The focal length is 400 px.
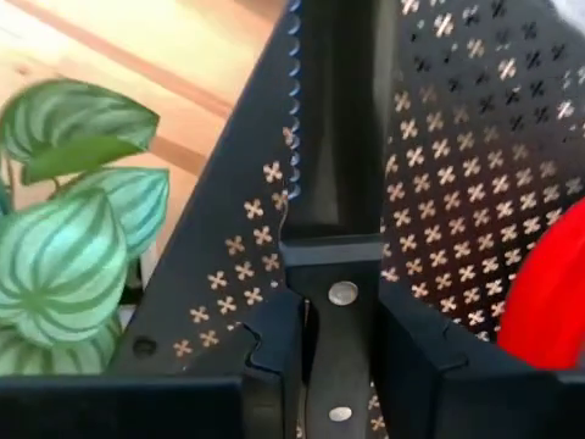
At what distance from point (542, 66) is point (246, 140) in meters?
0.122

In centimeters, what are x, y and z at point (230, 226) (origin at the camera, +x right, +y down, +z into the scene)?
(-2.4, 0.3, 15.2)

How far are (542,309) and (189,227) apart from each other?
13.1cm

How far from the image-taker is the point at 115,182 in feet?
0.561

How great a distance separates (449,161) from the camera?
0.158 meters

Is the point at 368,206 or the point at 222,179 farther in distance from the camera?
the point at 222,179

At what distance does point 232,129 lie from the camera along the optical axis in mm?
146

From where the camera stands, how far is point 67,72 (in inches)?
9.99

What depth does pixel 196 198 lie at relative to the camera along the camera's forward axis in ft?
0.489

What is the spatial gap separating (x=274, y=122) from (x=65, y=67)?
18.5 centimetres

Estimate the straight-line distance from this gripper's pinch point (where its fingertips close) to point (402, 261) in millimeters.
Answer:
64

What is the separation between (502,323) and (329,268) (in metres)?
0.117

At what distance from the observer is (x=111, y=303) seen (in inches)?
5.61

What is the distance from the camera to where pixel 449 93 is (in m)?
0.152

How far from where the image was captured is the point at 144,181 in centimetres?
18.0

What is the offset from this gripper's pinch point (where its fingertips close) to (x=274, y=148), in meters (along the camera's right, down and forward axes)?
(-0.019, -0.045, 0.039)

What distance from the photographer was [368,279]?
79 mm

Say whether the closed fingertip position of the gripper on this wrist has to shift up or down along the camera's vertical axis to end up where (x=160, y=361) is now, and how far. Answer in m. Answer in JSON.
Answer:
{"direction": "down", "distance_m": 0.038}

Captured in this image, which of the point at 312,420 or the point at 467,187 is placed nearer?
the point at 312,420

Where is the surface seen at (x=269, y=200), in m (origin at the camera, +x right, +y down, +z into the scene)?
(-0.009, -0.007, 0.152)

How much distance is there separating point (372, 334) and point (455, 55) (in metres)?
0.118

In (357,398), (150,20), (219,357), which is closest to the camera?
(219,357)

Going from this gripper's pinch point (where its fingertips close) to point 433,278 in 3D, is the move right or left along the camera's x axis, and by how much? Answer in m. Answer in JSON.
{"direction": "right", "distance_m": 0.047}

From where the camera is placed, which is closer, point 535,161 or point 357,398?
point 357,398

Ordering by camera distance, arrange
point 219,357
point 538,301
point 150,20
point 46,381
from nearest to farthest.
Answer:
1. point 46,381
2. point 219,357
3. point 538,301
4. point 150,20

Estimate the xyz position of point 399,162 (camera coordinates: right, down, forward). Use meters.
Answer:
(0.042, -0.022, 0.155)

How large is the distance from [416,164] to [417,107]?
0.022m
